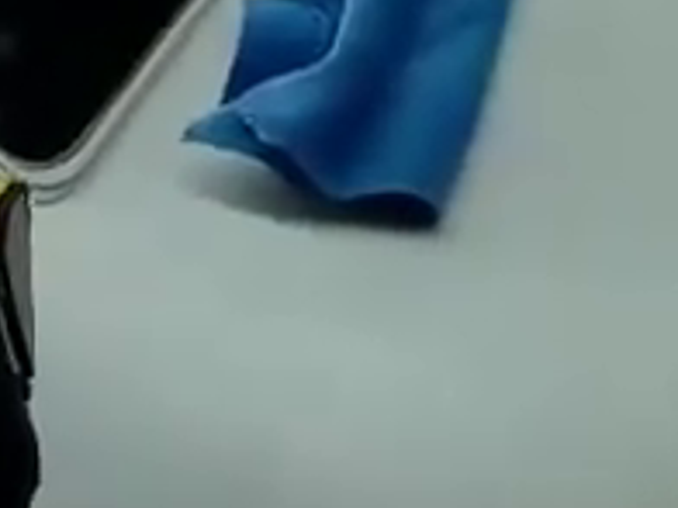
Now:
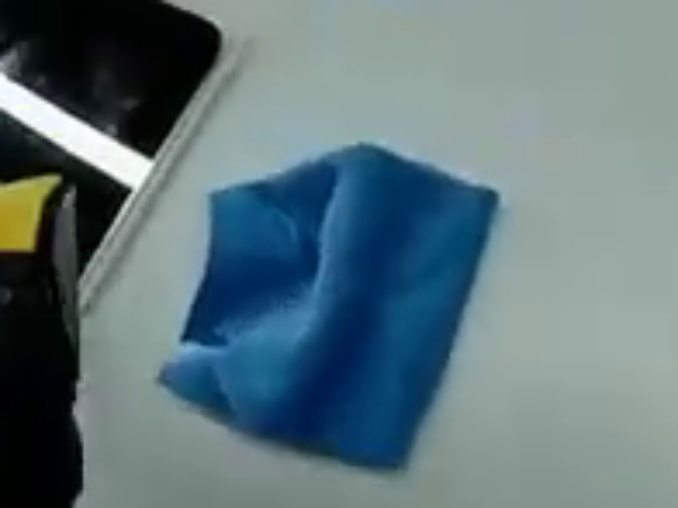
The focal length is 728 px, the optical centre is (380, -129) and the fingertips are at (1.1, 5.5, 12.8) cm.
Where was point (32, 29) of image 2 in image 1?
out of view
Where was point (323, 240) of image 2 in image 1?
out of view
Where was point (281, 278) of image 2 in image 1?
[310, 51]
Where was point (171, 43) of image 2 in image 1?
out of view
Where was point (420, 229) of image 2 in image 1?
out of view
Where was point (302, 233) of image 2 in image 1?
[330, 19]
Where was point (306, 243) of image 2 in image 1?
[332, 24]
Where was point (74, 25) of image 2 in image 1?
out of view
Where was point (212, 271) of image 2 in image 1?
[242, 56]
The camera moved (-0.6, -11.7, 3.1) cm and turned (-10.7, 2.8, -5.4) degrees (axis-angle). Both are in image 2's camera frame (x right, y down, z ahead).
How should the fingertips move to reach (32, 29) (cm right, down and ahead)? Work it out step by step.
Match in image 1: out of view, so can't triangulate
Depth by eye ≈ 29.0 cm
Right of the camera ≈ -15.4 cm
Down from the camera ≈ 7.0 cm
Offset = (right, down, depth) − fingertips = (-15.4, 7.0, 29.0) − (1.1, 5.5, 12.8) = (-16.5, 1.5, 16.2) cm
Between the fingers? no
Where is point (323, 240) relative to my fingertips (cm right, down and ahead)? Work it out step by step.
Match in image 1: out of view, so can't triangulate
Depth by eye ≈ 20.3 cm
Right of the camera ≈ -1.8 cm
Down from the camera ≈ 11.4 cm
Offset = (right, down, depth) − fingertips = (-1.8, 11.4, 20.3) − (1.1, 5.5, 12.8) = (-2.9, 5.9, 7.5) cm
Between the fingers? no
